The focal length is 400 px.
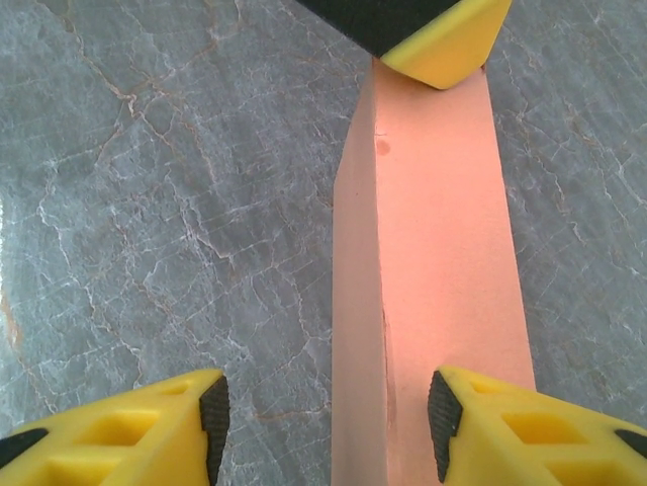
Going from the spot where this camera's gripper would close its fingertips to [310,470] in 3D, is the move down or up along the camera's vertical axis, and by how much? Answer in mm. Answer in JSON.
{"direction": "down", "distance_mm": 68}

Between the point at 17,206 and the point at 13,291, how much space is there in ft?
0.136

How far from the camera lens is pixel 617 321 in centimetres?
23.4

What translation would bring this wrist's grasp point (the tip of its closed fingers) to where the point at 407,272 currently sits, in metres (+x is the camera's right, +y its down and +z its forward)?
(0.021, -0.026, 0.014)

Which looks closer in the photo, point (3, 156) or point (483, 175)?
point (483, 175)

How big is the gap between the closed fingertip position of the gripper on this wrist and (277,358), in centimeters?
10.0

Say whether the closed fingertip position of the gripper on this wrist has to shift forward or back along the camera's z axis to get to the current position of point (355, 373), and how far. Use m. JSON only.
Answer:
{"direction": "forward", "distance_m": 0.043}

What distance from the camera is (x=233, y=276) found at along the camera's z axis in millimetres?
197

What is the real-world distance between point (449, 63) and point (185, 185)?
14.8 centimetres

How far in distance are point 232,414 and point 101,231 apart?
107 mm

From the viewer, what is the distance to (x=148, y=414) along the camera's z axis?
0.070 meters

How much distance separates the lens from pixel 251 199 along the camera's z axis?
0.695 ft

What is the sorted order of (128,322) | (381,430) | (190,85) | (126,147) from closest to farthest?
(381,430) → (128,322) → (126,147) → (190,85)

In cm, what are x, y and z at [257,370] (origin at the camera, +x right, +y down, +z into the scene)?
(-3.3, 6.1, 18.5)

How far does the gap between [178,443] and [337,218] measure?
140 millimetres

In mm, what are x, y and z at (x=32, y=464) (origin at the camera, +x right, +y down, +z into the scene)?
(-42, 32, 56)

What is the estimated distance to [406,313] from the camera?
0.105 meters

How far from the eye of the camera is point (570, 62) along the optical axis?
0.988 ft

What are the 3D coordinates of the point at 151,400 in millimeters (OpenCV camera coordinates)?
(-33, 30, 74)

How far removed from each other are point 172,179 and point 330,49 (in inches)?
5.30

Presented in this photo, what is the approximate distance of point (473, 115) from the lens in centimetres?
12.2

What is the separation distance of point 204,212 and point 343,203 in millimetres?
76

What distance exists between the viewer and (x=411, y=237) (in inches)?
4.29

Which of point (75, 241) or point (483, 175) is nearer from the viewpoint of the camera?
point (483, 175)

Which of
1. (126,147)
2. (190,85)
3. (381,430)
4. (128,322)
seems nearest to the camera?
(381,430)

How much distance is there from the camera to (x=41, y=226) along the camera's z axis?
186mm

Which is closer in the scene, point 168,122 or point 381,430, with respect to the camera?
point 381,430
